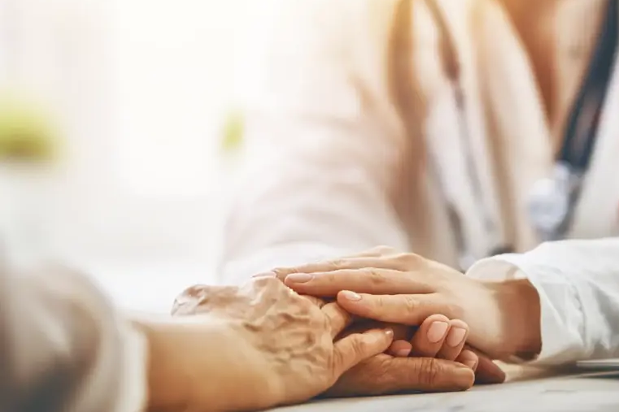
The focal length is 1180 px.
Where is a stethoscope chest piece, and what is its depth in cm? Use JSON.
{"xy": [551, 201], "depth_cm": 70.9}
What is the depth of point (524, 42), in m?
0.741
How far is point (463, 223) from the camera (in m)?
0.691
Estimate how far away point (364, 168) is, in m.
0.636
